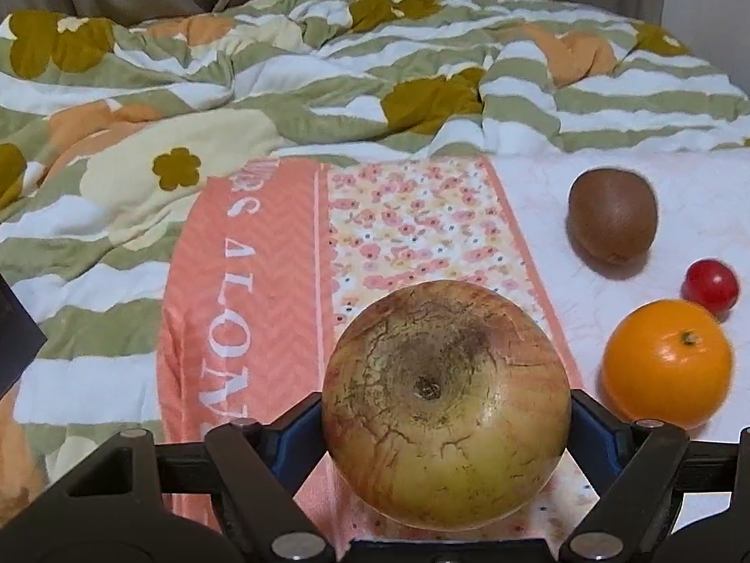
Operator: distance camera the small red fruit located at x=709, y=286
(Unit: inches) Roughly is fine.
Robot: approx. 10 inches
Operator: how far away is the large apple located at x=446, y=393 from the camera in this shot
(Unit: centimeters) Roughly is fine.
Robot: approx. 12 centimeters
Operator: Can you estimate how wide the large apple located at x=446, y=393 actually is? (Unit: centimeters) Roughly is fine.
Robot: approx. 6 centimeters
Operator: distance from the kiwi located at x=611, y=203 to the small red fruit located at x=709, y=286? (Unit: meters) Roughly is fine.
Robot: approx. 0.07 meters
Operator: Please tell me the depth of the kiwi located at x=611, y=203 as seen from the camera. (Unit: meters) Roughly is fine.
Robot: approx. 0.26 meters
